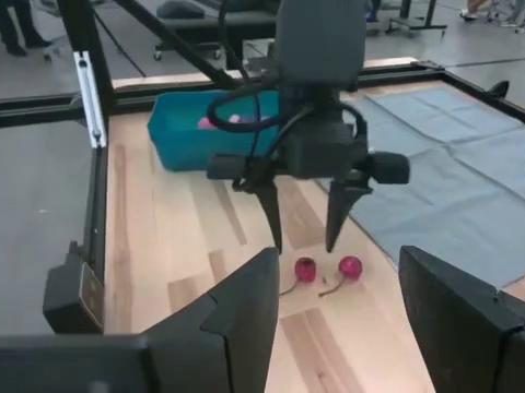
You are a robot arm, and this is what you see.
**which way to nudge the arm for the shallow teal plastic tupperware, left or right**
left

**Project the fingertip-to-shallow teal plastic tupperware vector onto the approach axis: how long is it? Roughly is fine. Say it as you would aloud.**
thirty-six centimetres

